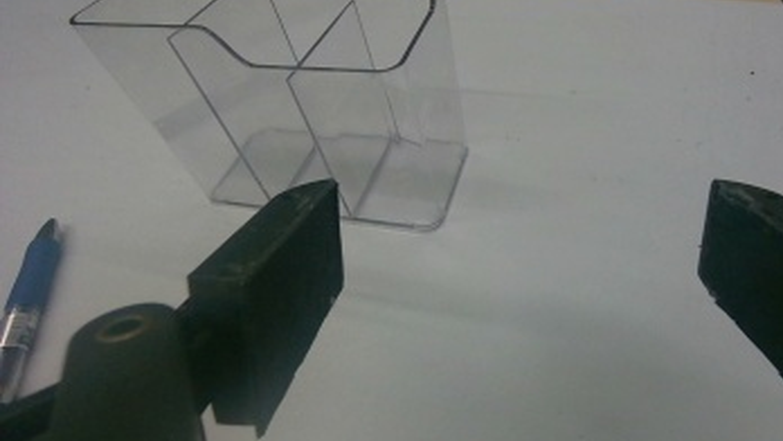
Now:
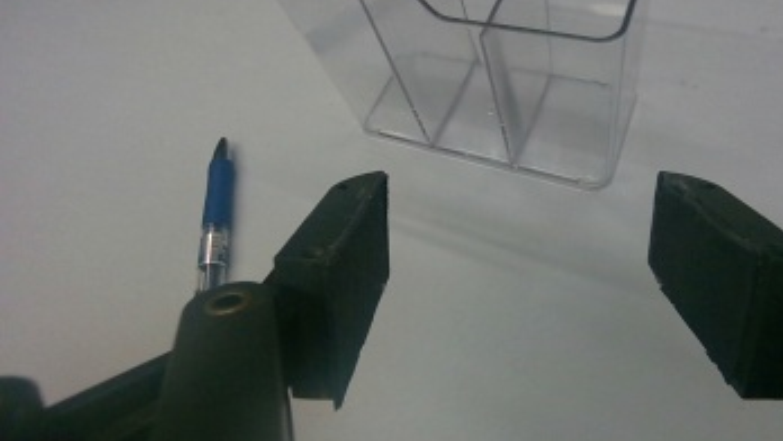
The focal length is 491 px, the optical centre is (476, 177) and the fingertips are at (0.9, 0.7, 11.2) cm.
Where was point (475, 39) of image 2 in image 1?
[284, 83]
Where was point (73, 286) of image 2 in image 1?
out of view
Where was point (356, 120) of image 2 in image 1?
[203, 193]
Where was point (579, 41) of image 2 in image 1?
[369, 75]
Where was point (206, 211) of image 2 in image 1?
[12, 293]
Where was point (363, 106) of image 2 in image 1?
[210, 180]
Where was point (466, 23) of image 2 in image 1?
[272, 68]
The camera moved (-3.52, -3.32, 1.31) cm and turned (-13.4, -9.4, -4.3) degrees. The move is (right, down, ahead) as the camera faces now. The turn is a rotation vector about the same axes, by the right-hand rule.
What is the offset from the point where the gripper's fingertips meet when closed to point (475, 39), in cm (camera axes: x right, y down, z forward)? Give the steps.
Match in image 1: (284, 83)
Lens distortion: small
With the camera's turn undone = (284, 83) rotated by (13.4, 9.4, 4.3) degrees = (373, -48)
Disparity in x = 373 - 475 = -102 px
Pixels from centre = 373 - 476 = -103 px
Depth = (focal length * move right - pixels from centre * move ahead) / disparity = (491 * (-3.52) - (-103) * 1.31) / (-102) = (-1728.32 - (-134.93)) / (-102) = -1593.39 / (-102) = 15.6 cm
Right of the camera = (x - centre x) * depth / focal length = (475 - 476) * 15.6 / 491 = 0.0 cm
Down from the camera = (y - centre y) * depth / focal length = (39 - 177) * 15.6 / 491 = -4.4 cm
From the fingertips = (right, down, depth) - fingertips = (0.0, -4.4, 15.6) - (0.9, 0.7, 11.2) = (-0.9, -5.1, 4.4) cm
Would closing now pinch that exact spot? no
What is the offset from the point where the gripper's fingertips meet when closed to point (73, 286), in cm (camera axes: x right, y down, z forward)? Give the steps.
Match in image 1: out of view, so can't triangulate
Depth by eye: about 23.5 cm
Right of the camera: about -19.5 cm
Down from the camera: about 5.3 cm
From the fingertips = (right, down, depth) - fingertips = (-19.5, 5.3, 23.5) - (0.9, 0.7, 11.2) = (-20.4, 4.6, 12.3) cm
Would closing now pinch that exact spot? no
